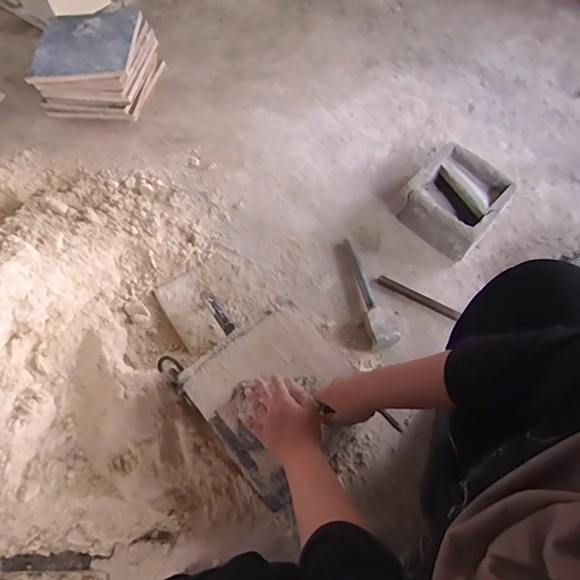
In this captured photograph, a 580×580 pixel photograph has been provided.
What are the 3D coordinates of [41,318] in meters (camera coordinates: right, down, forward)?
(-0.446, 0.051, 0.736)

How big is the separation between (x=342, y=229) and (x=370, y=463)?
19.89 inches

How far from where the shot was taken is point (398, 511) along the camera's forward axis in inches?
27.64

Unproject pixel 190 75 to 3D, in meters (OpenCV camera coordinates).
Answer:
(-0.288, -0.622, 1.190)

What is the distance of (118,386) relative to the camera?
712mm

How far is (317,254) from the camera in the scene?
3.104 feet

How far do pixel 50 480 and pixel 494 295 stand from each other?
2.437 ft

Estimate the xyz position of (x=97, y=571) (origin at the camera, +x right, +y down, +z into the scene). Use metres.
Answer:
(-0.303, 0.444, 0.648)

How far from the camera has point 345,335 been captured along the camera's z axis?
0.853 metres

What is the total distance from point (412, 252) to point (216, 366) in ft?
1.709

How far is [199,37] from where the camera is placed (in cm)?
126.3

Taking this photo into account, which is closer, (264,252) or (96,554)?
(96,554)

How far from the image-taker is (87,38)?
3.308 ft

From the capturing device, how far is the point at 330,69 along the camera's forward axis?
1.192 m

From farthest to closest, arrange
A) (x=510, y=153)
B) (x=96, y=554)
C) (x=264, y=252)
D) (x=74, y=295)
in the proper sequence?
(x=510, y=153), (x=264, y=252), (x=74, y=295), (x=96, y=554)

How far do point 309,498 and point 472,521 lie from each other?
0.252 m

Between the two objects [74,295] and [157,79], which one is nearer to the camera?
[74,295]

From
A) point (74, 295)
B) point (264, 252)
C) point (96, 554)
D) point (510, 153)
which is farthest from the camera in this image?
point (510, 153)

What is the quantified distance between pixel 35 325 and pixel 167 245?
302 millimetres

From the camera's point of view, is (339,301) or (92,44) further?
(92,44)

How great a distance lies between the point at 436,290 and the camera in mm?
908

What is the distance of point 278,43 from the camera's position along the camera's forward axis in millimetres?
1255

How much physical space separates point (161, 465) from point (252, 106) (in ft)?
2.993
